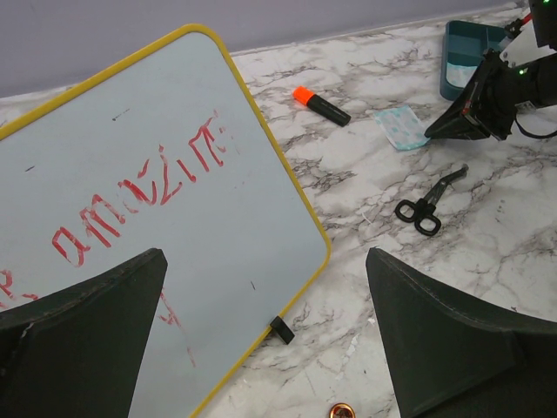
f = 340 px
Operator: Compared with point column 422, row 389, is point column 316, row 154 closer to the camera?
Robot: no
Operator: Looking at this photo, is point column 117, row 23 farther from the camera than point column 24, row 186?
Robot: yes
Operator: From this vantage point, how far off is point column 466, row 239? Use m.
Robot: 0.444 m
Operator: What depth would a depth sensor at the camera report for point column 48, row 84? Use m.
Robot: 0.597 m
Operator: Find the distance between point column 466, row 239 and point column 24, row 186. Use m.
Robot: 0.470 m
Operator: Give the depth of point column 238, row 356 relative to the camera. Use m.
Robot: 0.339 m
